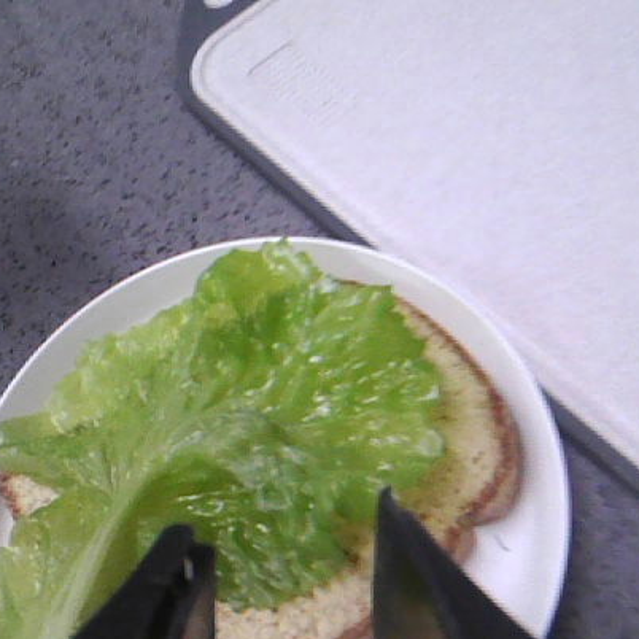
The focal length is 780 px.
> Is the plate at [518, 563] less than 6 cm away from the gripper tips or not? Return a boolean.
false
> How far are you from the green lettuce at [253, 414]? Measure from the fingertips. Measure in centimeters.
10.2 cm
